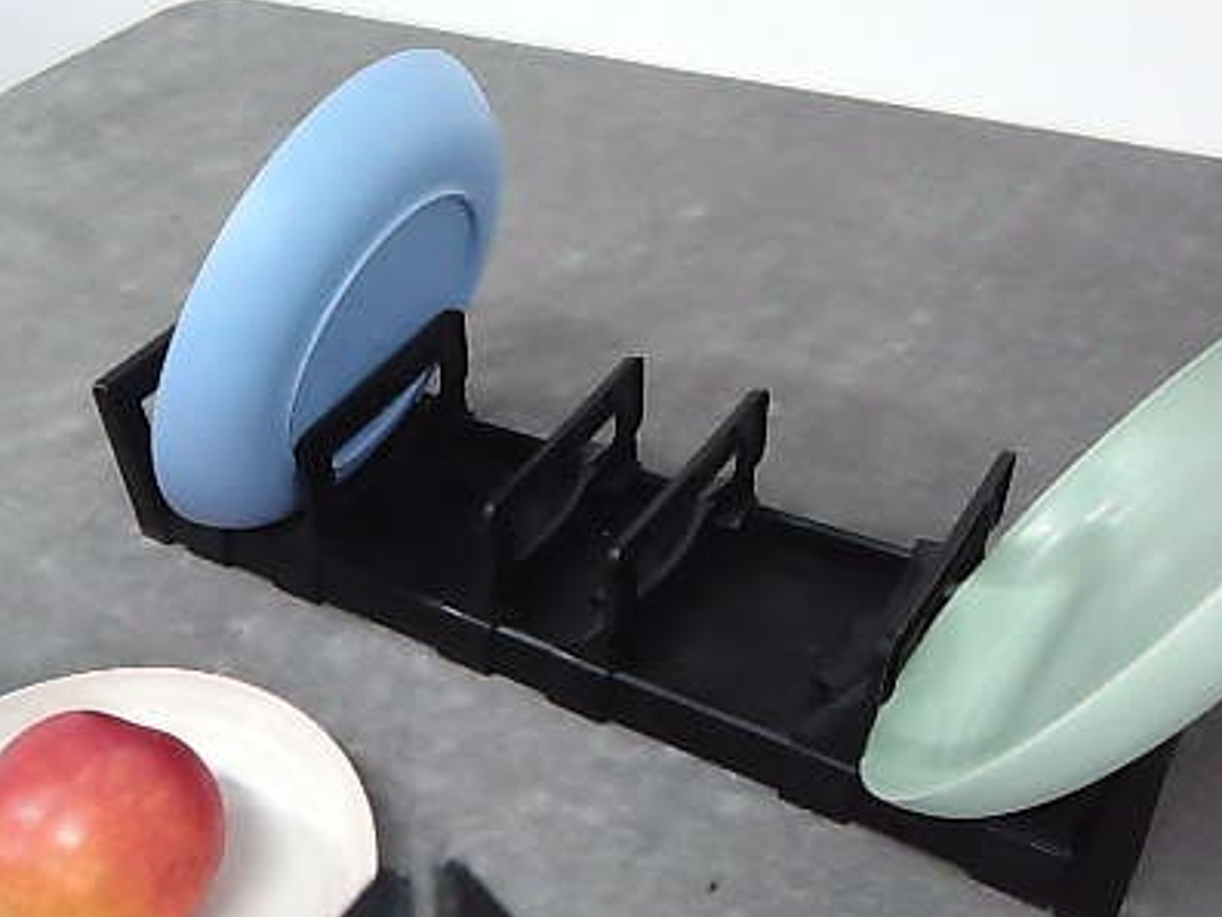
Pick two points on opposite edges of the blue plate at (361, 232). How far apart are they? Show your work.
Actual size ≈ 18.1 cm
Edge pixels: (158, 478), (481, 98)
Size in the image = √((481 − 158)² + (478 − 98)²) = 499 px
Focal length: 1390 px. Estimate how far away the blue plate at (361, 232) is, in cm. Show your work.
Distance from the camera = focal length × actual size / size in the image = 1390 × 18.1 / 499 = 50.4 cm
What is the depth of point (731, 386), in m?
0.633
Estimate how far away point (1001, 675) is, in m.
0.454
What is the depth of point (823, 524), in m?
0.532
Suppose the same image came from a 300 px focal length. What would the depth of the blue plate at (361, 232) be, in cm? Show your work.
Distance from the camera = focal length × actual size / size in the image = 300 × 18.1 / 499 = 10.9 cm
